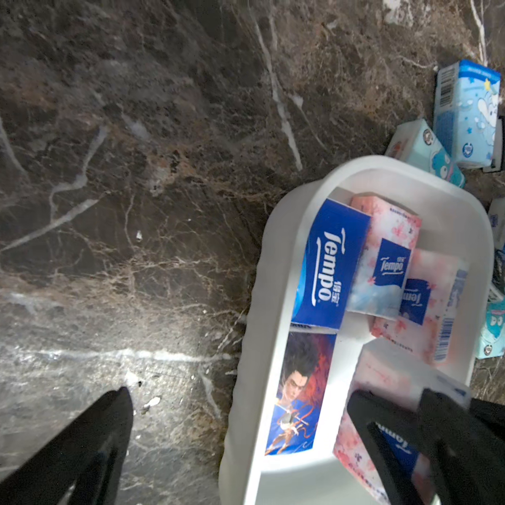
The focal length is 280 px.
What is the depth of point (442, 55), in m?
0.241
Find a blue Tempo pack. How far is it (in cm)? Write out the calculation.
Location: (337, 234)
Edges: (310, 331), (346, 205)
Apparent size = √((346 − 310)² + (331 − 205)²) = 131 px
Actual size ≈ 7.3 cm
Distance = focal length × actual size ÷ apparent size = 280 × 7.3 ÷ 131 = 15.6 cm
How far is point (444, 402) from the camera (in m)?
0.084
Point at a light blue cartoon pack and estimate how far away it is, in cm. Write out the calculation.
Location: (466, 93)
Edges: (434, 110), (497, 117)
Apparent size = √((497 − 434)² + (117 − 110)²) = 63 px
Actual size ≈ 5.3 cm
Distance = focal length × actual size ÷ apparent size = 280 × 5.3 ÷ 63 = 23.6 cm
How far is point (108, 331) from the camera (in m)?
0.152
